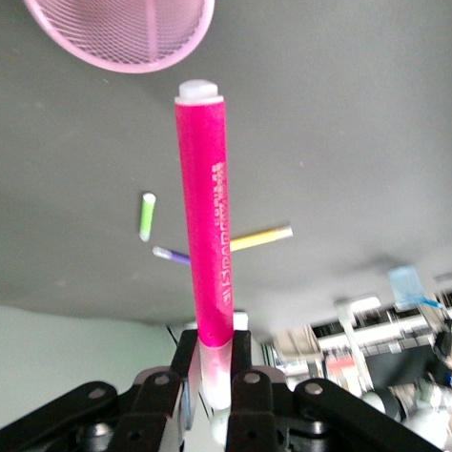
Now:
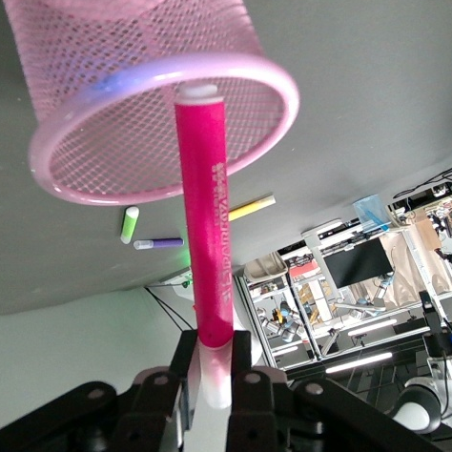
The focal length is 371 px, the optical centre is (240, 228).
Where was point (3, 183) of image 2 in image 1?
[41, 125]
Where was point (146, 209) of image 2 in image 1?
[163, 201]
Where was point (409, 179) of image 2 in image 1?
[448, 254]
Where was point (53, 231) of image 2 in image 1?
[80, 202]
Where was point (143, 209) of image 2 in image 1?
[160, 200]
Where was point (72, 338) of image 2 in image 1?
[85, 352]
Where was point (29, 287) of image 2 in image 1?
[54, 277]
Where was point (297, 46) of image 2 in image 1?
[284, 32]
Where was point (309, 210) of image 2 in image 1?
[336, 266]
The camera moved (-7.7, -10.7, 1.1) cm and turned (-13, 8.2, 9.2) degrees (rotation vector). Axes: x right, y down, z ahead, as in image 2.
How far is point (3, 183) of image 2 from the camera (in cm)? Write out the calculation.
In image 1: (41, 125)
Lens distortion: small
Without the rotation = (41, 125) rotated by (13, -8.2, -9.2) degrees = (-82, 56)
Parallax in y = 56 - 183 = -127 px
Pixels from centre = 56 - 228 = -172 px
Depth = (focal length * move down - pixels from centre * move ahead) / parallax = (371 * (-10.7) - (-172) * 1.1) / (-127) = (-3969.7 - (-189.2)) / (-127) = -3780.5 / (-127) = 29.8 cm
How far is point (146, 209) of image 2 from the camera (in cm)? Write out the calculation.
In image 1: (163, 201)
Lens distortion: small
Without the rotation = (163, 201) rotated by (13, -8.2, -9.2) degrees = (90, 129)
Parallax in y = 129 - 209 = -80 px
Pixels from centre = 129 - 228 = -99 px
Depth = (focal length * move down - pixels from centre * move ahead) / parallax = (371 * (-10.7) - (-99) * 1.1) / (-80) = (-3969.7 - (-108.9)) / (-80) = -3860.8 / (-80) = 48.3 cm
